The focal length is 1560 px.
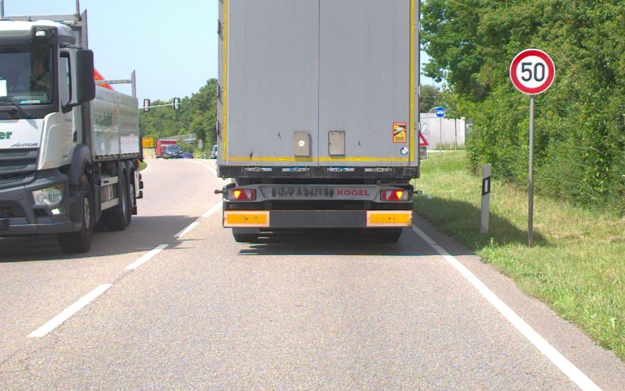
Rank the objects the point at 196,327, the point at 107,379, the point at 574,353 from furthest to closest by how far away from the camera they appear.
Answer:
the point at 196,327, the point at 574,353, the point at 107,379

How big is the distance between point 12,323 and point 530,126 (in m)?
28.4

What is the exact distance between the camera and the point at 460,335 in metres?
11.9

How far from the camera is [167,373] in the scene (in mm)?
10108

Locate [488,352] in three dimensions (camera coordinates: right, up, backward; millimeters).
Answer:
(1244, -1106, -11024)

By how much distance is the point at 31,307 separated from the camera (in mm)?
14230

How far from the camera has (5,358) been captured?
10.9 meters

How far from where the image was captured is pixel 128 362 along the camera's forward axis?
34.9ft

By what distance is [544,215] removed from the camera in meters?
26.6

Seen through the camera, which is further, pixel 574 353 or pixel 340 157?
pixel 340 157

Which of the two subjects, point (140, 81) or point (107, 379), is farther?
point (140, 81)

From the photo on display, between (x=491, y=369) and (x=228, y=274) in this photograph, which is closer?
(x=491, y=369)

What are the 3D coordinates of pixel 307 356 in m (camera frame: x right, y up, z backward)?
(-0.04, -1.11, -10.84)

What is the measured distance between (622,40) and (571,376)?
55.5 ft

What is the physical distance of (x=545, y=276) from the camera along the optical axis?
16.1m

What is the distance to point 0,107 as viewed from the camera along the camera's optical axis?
20.6 meters

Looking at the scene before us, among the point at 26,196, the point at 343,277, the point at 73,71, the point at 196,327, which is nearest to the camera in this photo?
the point at 196,327

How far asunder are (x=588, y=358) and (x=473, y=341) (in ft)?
3.56

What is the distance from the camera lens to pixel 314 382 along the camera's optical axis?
31.9 feet

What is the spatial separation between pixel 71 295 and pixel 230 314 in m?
2.39

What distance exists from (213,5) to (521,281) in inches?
206

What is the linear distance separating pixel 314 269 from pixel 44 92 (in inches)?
216

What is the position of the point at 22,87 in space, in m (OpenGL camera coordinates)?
(-4.18, 1.55, -22.50)
